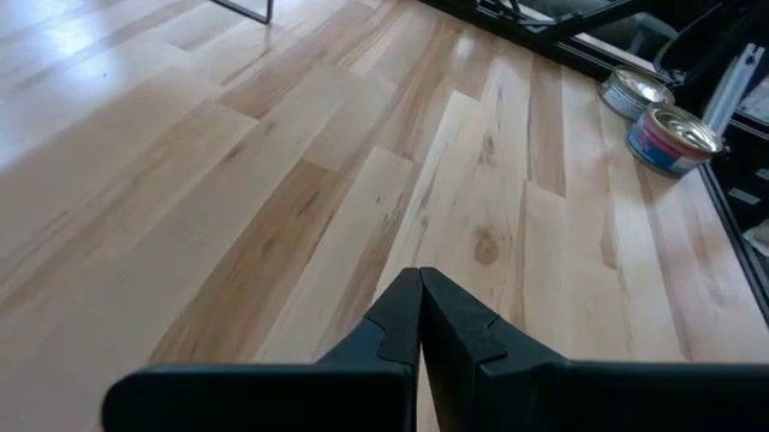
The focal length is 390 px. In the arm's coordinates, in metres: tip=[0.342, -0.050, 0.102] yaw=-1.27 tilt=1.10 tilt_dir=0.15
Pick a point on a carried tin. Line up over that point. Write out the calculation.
Carried tin: pixel (674, 143)
Going straight down, the gripper lands at: (341, 407)
Gap right in the image ≈ 0.329 m
Gap up in the image ≈ 0.279 m
Image right, in the arm's axes = (cos(yaw), sin(yaw)) = (cos(-1.27), sin(-1.27)) = (0.296, -0.955)
Image up, in the arm's axes = (-sin(yaw), cos(yaw)) = (0.955, 0.296)
Move = gap right × image right + gap up × image up = 0.329 × (0.296, -0.955) + 0.279 × (0.955, 0.296) = (0.364, -0.232) m
Target = tip + move = (0.342, -0.050) + (0.364, -0.232) = (0.706, -0.282) m
Length of the move = √(0.364² + (-0.232)²) = 0.432 m
Lined up before moving (within 0.02 m)? 0.432 ≥ 0.02, so no
